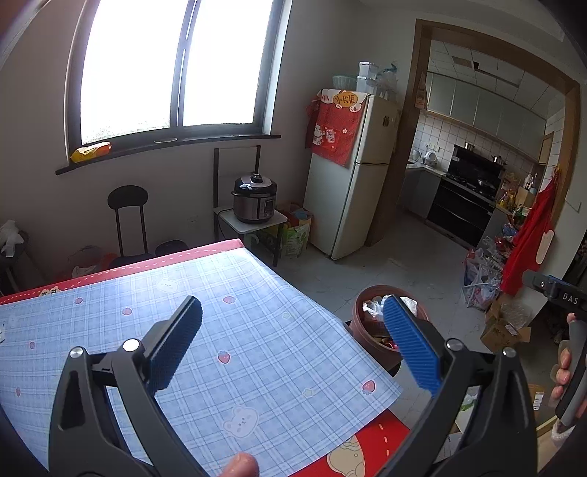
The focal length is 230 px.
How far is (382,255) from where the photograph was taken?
6.892 feet

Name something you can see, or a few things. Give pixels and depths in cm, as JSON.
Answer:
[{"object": "blue checked tablecloth", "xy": [239, 330], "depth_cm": 45.1}, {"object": "black stool", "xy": [128, 219], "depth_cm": 110.1}]

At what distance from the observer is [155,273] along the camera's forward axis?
1.770 ft

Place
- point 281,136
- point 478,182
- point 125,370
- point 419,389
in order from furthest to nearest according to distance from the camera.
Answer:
1. point 478,182
2. point 281,136
3. point 419,389
4. point 125,370

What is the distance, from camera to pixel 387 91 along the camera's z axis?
1.35 m

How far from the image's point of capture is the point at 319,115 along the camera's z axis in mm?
1579

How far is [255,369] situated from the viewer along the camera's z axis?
0.38 m

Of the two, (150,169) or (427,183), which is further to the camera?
(427,183)

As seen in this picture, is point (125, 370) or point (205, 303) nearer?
point (125, 370)

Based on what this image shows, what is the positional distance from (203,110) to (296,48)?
855mm

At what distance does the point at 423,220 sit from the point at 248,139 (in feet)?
9.05

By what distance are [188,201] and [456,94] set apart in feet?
11.90

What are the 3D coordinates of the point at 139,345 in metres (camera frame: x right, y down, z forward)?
(-0.057, 0.040, 0.061)

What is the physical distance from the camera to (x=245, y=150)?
1504 mm

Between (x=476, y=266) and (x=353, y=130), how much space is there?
6.247 ft

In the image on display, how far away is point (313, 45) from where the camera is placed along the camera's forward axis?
132.8 cm

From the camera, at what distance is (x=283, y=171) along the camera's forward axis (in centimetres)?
184.0

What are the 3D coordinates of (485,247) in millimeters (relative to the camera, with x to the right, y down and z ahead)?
(2368, 147, 2042)
